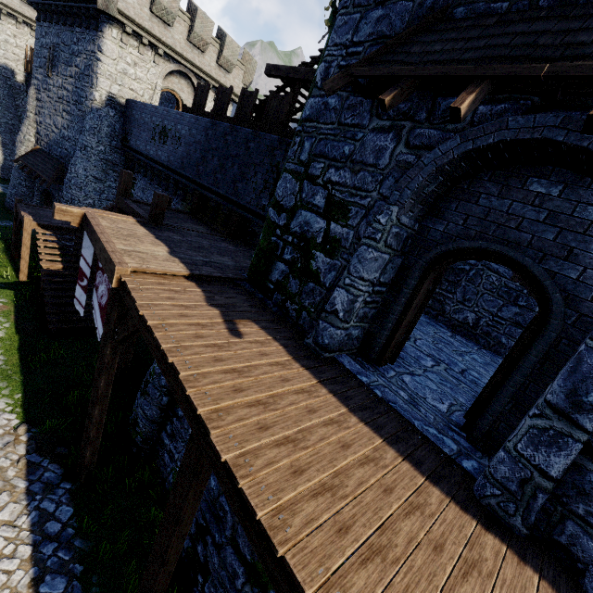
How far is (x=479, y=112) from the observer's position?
13.5ft

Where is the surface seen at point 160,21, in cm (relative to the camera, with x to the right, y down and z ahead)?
(-808, -1635, 1764)

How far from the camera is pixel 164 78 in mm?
20016

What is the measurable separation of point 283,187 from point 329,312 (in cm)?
329

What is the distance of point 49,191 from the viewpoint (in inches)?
839

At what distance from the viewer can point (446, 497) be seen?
3.55 metres

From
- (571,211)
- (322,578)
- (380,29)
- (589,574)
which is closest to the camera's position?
(322,578)

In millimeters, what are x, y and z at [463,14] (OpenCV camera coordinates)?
(2424, -4089, 4297)

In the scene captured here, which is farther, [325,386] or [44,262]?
[44,262]

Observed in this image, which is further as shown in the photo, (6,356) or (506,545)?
(6,356)

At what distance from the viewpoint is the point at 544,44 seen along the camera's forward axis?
3.30 metres

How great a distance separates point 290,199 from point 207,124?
8.75m

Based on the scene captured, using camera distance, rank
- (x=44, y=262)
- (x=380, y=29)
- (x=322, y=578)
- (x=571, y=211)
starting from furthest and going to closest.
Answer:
(x=44, y=262) > (x=380, y=29) > (x=571, y=211) > (x=322, y=578)

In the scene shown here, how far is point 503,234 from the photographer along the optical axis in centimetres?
455

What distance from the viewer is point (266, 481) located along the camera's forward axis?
113 inches

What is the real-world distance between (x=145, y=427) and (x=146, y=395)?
3.16ft

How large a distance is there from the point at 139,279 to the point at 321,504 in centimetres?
499

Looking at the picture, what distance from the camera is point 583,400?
312 cm

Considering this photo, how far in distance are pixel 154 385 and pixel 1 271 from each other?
13.0 metres

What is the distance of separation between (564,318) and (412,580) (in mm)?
3706

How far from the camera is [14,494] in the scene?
677 cm

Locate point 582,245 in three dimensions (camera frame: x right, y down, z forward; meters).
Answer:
(3.81, -0.68, 3.95)

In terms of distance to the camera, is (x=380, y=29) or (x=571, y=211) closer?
(x=571, y=211)
